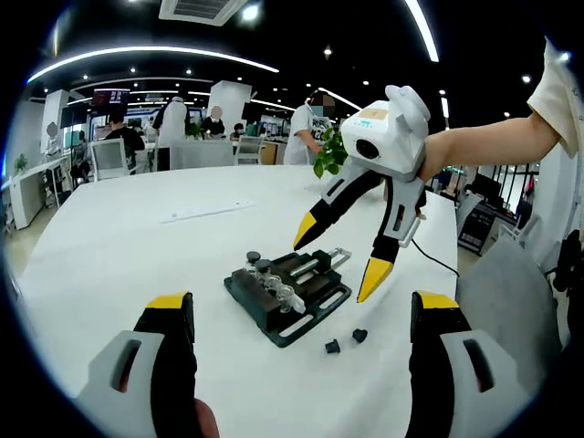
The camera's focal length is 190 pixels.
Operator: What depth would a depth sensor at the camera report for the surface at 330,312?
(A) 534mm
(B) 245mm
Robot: B
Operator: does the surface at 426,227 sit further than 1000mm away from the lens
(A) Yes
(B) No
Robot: B
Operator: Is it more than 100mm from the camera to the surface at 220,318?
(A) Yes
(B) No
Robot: A
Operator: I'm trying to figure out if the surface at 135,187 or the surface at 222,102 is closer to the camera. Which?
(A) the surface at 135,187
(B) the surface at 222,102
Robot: A
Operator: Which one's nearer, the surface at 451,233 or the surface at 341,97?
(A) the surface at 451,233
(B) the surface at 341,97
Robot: A
